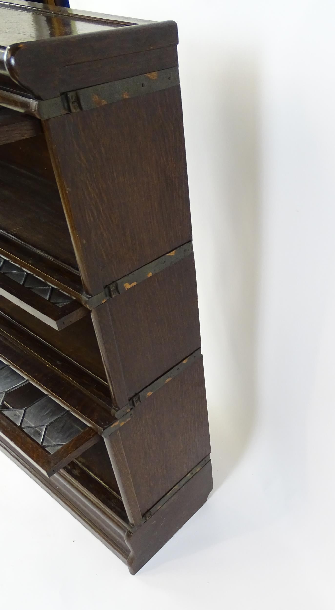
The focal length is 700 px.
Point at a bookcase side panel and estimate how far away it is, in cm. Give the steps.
Position in the image: (122, 183)
Edge pixels: (113, 280), (128, 99)
Apparent size = √((128 − 113)² + (280 − 99)²) = 182 px
Physical size ≈ 33.3 cm
Depth = focal length × physical size ÷ apparent size = 700 × 33.3 ÷ 182 = 128.1 cm
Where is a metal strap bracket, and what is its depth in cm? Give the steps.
Position in the image: (139, 276)
Edge pixels: (86, 306), (192, 246)
Apparent size = √((192 − 86)² + (306 − 246)²) = 122 px
Physical size ≈ 24.1 cm
Depth = focal length × physical size ÷ apparent size = 700 × 24.1 ÷ 122 = 138.3 cm
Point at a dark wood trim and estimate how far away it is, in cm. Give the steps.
Position in the image: (79, 53)
Edge pixels: (5, 72), (176, 27)
Apparent size = √((176 − 5)² + (72 − 27)²) = 177 px
Physical size ≈ 28.2 cm
Depth = focal length × physical size ÷ apparent size = 700 × 28.2 ÷ 177 = 111.5 cm
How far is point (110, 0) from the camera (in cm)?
165.3
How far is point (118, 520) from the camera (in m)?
1.750
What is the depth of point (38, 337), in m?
1.718
